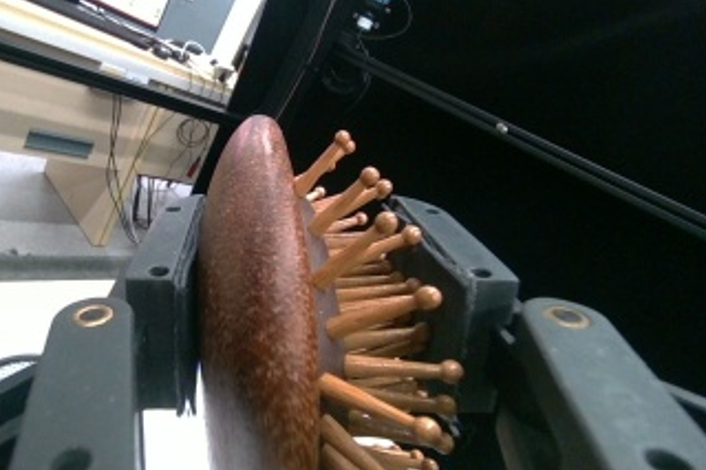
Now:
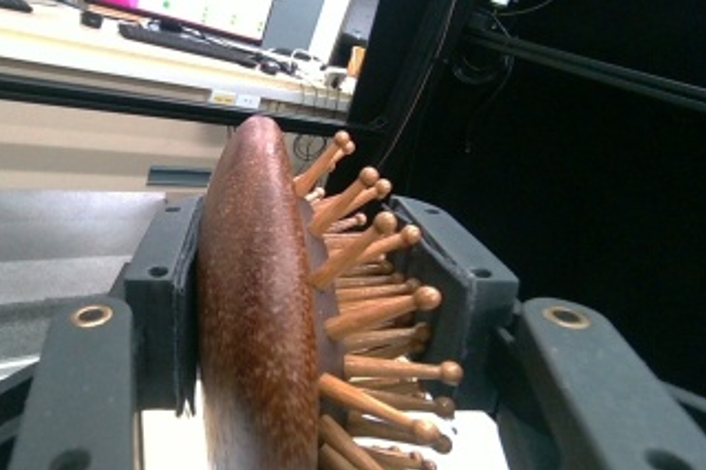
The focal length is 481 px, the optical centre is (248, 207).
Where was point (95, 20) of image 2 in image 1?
out of view
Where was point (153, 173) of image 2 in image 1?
[32, 136]
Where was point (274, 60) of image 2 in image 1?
[167, 47]
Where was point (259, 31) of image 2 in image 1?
[156, 18]
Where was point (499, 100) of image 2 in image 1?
[357, 111]
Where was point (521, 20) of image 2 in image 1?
[380, 45]
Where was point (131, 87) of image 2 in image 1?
[16, 43]
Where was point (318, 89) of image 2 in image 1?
[206, 80]
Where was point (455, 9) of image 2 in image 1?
[327, 25]
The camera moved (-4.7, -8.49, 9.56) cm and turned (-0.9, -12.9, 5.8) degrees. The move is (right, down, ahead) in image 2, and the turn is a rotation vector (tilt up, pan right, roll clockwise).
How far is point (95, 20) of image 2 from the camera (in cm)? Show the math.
Same point in image 1: out of view, so can't triangulate
Depth ≈ 136.3 cm
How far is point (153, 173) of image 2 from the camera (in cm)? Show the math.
Same point in image 1: (32, 136)
Lens distortion: small
Without the rotation = (32, 136) rotated by (0.9, 12.9, -5.8) degrees = (146, 149)
Parallax in y = 149 - 173 = -24 px
Pixels from centre = 149 - 207 = -58 px
Depth = (focal length * move down - pixels from centre * move ahead) / parallax = (481 * (-8.49) - (-58) * 9.56) / (-24) = (-4083.69 - (-554.48)) / (-24) = -3529.21 / (-24) = 147.1 cm
